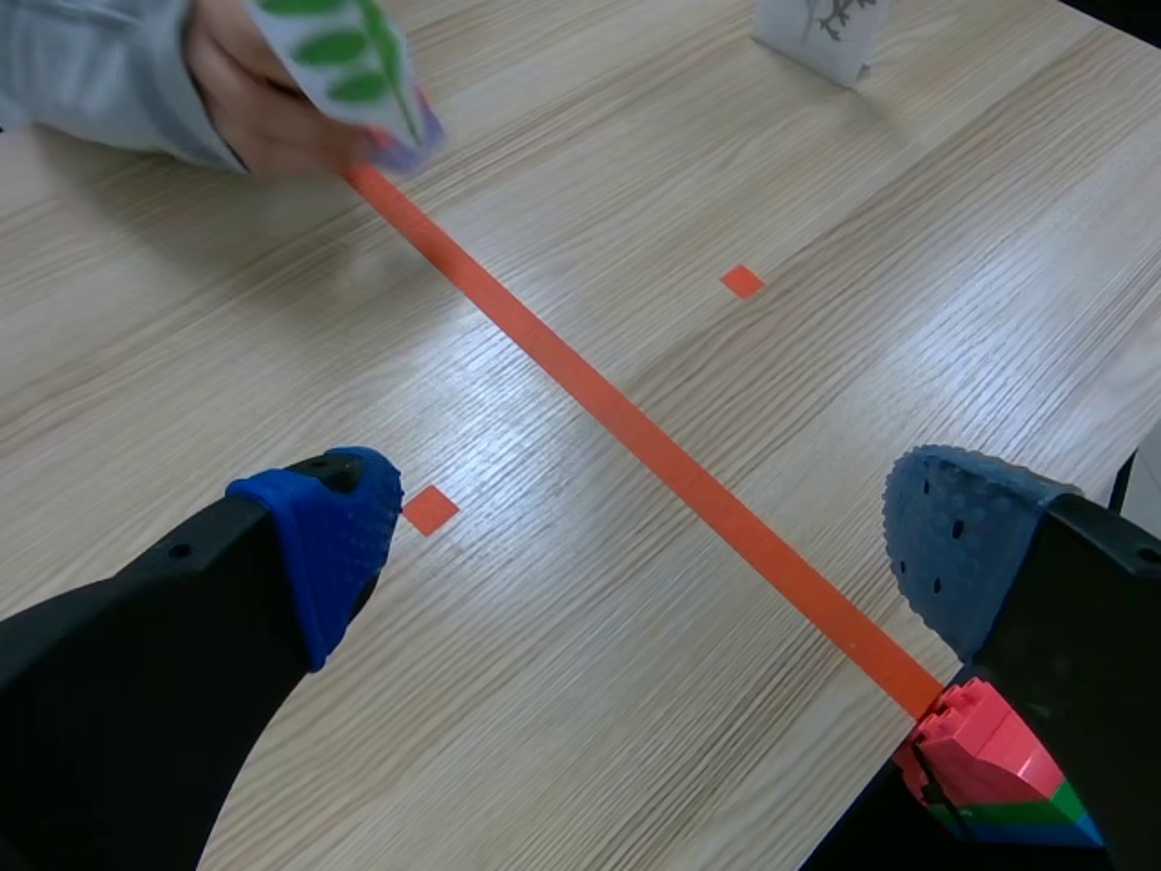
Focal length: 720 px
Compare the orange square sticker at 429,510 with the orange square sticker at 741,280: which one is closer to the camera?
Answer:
The orange square sticker at 429,510 is closest.
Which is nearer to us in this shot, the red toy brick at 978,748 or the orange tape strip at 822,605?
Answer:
The red toy brick, I think.
